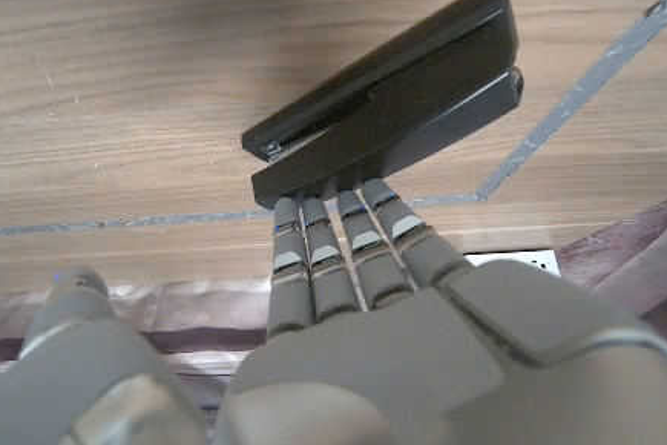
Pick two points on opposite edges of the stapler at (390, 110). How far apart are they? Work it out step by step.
Physical size: about 5.2 cm
Opposite edges: (361, 61), (420, 159)
Size in pixels = sqrt((420 - 361)^2 + (159 - 61)^2) = 114 px
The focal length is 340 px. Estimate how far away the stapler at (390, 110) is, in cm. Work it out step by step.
Distance = focal length * physical size / size in pixels = 340 * 5.2 / 114 = 15.5 cm
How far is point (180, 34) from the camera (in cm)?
14.9
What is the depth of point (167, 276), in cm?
55.3
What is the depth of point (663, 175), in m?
0.306
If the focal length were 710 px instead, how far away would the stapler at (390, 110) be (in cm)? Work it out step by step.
Distance = focal length * physical size / size in pixels = 710 * 5.2 / 114 = 32.4 cm
